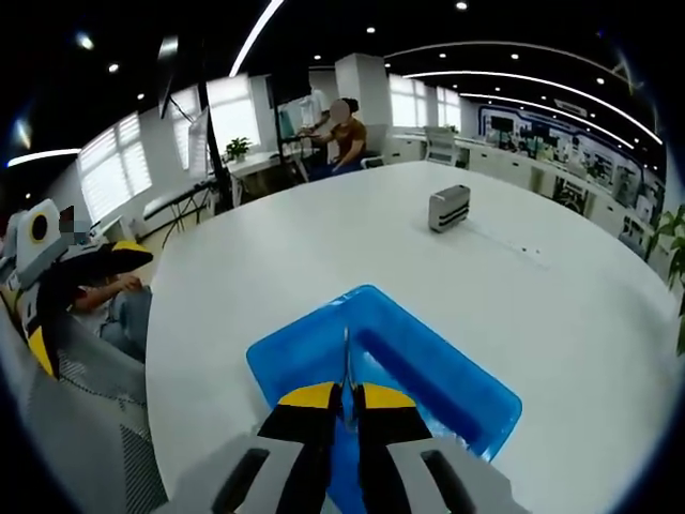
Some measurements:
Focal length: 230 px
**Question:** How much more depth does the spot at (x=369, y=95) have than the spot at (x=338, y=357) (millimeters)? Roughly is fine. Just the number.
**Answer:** 2526

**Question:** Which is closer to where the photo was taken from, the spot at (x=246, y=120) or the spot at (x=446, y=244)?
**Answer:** spot at (x=446, y=244)

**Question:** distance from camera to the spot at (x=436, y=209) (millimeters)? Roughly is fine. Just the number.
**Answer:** 346

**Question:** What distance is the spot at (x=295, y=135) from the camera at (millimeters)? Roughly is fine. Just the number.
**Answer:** 1516

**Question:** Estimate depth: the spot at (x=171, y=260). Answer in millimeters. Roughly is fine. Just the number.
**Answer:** 400

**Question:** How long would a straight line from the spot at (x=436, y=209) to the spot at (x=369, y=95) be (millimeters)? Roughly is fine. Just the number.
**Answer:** 3589

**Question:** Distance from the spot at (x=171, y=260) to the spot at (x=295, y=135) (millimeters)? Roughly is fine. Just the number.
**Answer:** 1541

